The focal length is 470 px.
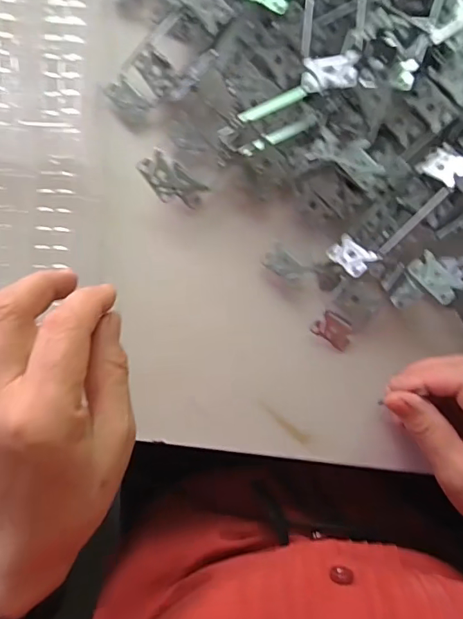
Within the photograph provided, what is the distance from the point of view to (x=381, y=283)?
0.36 metres

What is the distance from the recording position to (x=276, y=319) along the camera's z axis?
363 millimetres

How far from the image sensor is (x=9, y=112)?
0.35 m

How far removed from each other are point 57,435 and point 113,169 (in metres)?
0.22

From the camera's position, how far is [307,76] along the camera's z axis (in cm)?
31.0

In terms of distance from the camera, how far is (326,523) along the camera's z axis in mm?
403

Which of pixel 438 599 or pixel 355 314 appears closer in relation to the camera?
pixel 438 599

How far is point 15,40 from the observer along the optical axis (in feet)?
1.16

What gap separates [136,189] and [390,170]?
19.1cm

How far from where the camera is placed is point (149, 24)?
1.171 ft

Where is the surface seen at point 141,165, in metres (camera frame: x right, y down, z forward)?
(-0.065, -0.102, 0.330)

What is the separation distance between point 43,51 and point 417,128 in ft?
0.94

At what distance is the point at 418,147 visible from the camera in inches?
13.36

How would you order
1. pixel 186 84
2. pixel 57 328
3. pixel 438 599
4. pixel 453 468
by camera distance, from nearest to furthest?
1. pixel 57 328
2. pixel 438 599
3. pixel 453 468
4. pixel 186 84

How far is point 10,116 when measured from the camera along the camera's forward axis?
351 millimetres

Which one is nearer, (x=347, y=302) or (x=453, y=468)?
(x=453, y=468)

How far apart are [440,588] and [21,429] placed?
0.739ft

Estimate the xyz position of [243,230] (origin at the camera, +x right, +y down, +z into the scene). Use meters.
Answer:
(0.009, -0.061, 0.358)

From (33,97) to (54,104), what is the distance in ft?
0.06

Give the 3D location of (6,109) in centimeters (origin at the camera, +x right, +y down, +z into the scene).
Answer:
(-17.2, -15.3, 35.1)

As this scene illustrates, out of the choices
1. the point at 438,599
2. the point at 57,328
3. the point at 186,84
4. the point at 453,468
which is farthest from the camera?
the point at 186,84

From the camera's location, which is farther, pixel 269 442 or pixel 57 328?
pixel 269 442

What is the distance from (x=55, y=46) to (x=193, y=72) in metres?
0.11
